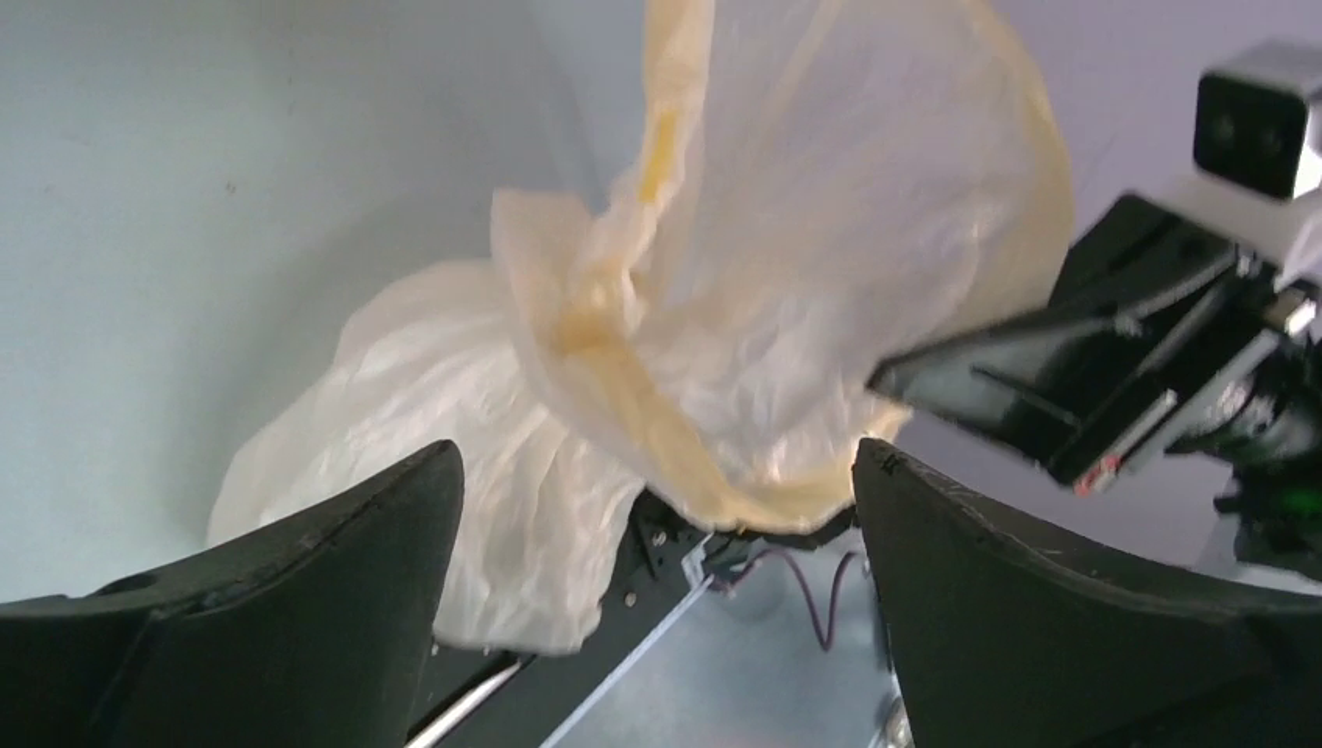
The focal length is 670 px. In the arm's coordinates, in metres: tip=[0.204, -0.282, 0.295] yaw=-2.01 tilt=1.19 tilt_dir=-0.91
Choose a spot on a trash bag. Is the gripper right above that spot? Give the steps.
Trash bag: pixel (837, 218)
Going straight down, the gripper lands at: (237, 449)
Offset right in the picture ≈ 0.115 m
Offset up in the picture ≈ 0.085 m
Picture right, in the arm's axes = (cos(yaw), sin(yaw)) = (cos(-2.01), sin(-2.01)) = (-0.425, -0.905)
Picture up, in the arm's axes = (-sin(yaw), cos(yaw)) = (0.905, -0.425)
Move = offset right * picture right + offset up * picture up = 0.115 * (-0.425, -0.905) + 0.085 * (0.905, -0.425) = (0.028, -0.140) m
Target = tip + move = (0.204, -0.282) + (0.028, -0.140) = (0.232, -0.422) m
Distance to move = sqrt(0.028^2 + (-0.140)^2) = 0.143 m
Lined up (within 0.02 m)? 0.143 >= 0.02, so no
